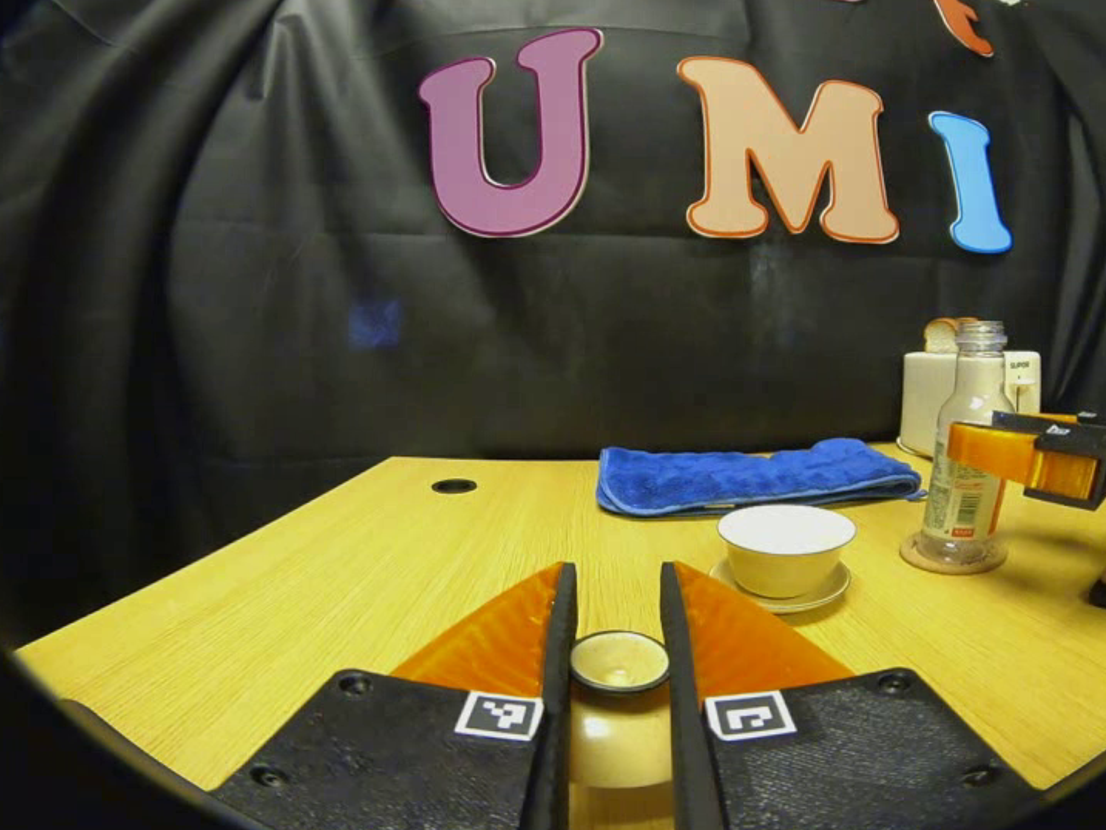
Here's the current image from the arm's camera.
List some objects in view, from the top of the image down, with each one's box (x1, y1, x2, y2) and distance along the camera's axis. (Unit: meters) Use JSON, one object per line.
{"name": "colorful letter cutout", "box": [418, 28, 603, 238], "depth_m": 0.596}
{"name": "colorful letter cutout", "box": [677, 56, 899, 244], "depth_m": 0.575}
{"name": "colorful letter cutout", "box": [929, 111, 1012, 255], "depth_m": 0.625}
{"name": "blue towel", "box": [597, 438, 921, 517], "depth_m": 0.450}

